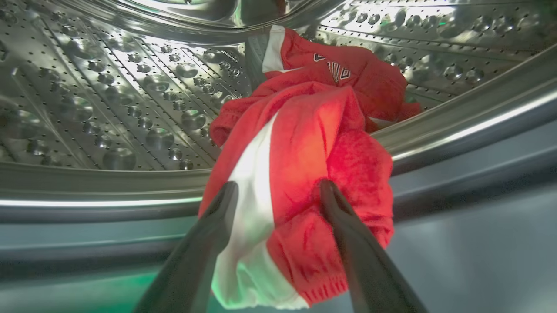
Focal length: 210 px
Measured from the camera, the spot at (x=57, y=34) is 9.1 inches away.
Going straight from the spot at (x=57, y=34) to the spot at (x=61, y=13) covers 1.4 inches.
A string stretched from the spot at (x=92, y=11) to the spot at (x=53, y=37) would measure 2.5 inches.
The spot at (x=62, y=27) appears at a camera distance of 9.3 inches.
The depth at the spot at (x=53, y=37) is 9.0 inches.
